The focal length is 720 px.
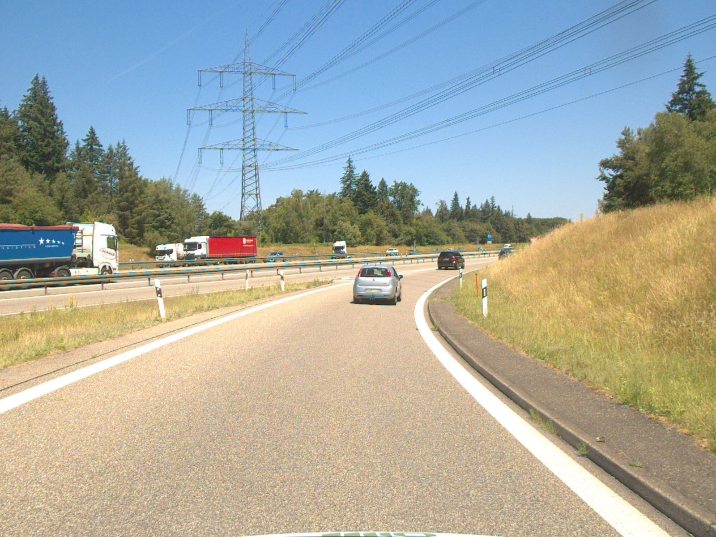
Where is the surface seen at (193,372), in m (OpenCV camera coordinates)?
(-2.35, 1.42, 10.28)

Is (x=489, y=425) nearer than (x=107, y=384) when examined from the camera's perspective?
Yes

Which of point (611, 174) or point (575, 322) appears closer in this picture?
point (575, 322)

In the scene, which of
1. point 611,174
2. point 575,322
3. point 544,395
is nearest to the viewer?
point 544,395

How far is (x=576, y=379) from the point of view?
9.70 meters

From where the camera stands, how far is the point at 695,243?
58.9 ft

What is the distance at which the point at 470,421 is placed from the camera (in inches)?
298

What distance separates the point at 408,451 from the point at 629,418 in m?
2.43

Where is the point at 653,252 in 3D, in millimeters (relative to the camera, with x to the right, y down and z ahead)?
(7645, -390, 18921)

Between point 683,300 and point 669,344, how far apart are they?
5.60ft

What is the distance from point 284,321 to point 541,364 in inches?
376

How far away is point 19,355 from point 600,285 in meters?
14.9

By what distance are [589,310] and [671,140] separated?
60743mm

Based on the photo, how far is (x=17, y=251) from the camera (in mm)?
39592

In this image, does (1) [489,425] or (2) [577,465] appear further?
(1) [489,425]

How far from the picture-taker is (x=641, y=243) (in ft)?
69.5

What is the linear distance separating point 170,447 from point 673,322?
977 centimetres

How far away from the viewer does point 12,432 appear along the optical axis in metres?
6.42

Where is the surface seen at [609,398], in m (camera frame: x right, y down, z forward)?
(2.83, 1.40, 8.21)

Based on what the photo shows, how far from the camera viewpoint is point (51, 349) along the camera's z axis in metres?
12.1

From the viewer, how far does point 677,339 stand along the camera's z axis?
11.4m

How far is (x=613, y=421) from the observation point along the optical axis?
281 inches

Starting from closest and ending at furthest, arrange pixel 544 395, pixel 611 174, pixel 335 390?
pixel 544 395 → pixel 335 390 → pixel 611 174
